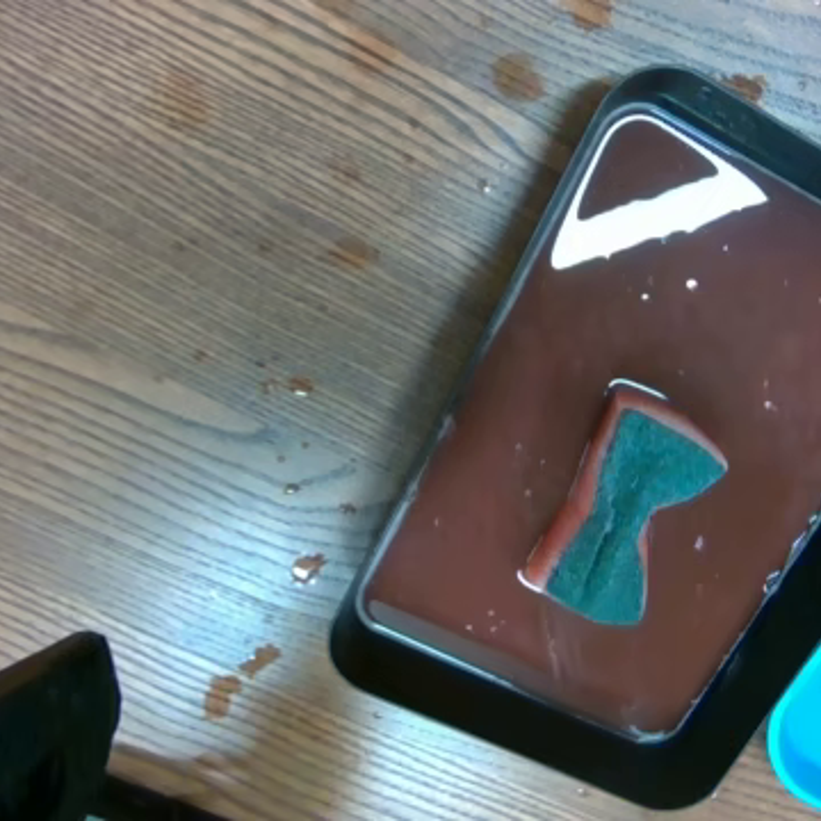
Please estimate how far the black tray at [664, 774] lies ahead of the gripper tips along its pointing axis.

16.9 centimeters.

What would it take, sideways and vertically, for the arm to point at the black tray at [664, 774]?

Right by 8.9 centimeters; down by 23.6 centimeters.

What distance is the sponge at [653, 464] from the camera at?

29.9 centimeters.

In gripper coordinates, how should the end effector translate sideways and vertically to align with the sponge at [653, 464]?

Right by 7.1 centimeters; down by 7.8 centimeters.

